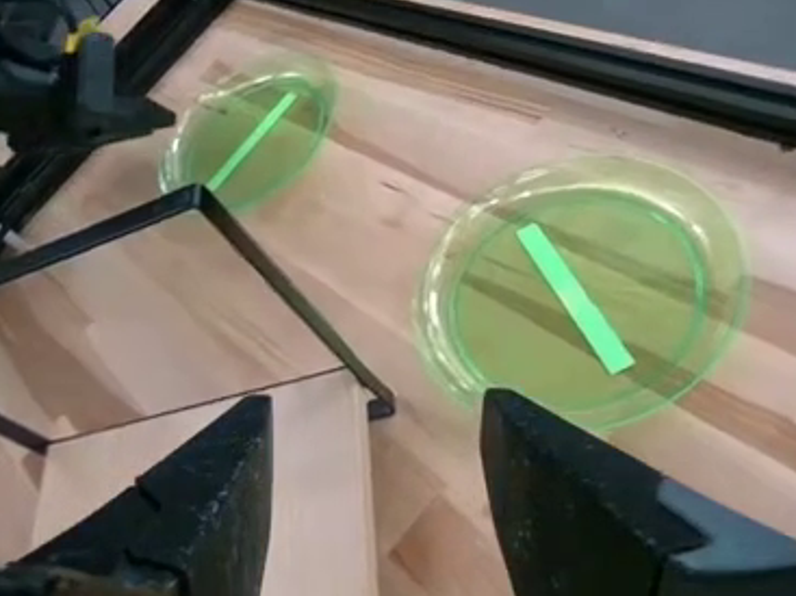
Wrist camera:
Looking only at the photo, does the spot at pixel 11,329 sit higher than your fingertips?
yes

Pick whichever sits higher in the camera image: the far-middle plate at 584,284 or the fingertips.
the far-middle plate at 584,284

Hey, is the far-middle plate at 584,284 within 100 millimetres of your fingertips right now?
no

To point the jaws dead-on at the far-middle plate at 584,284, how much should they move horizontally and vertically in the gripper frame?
125 millimetres to the right; 60 millimetres down

